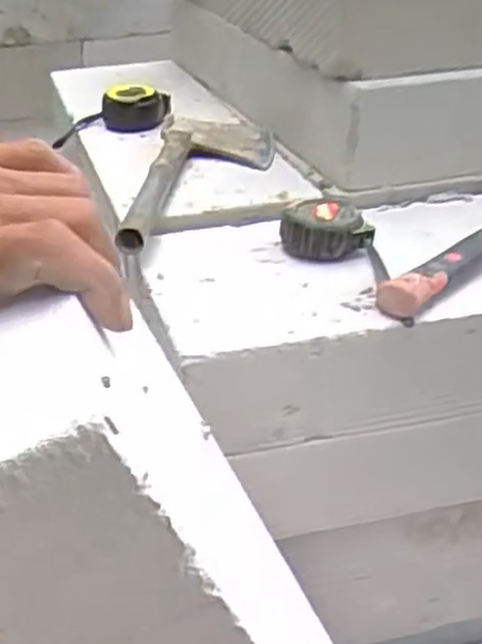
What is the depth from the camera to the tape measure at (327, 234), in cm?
63.6
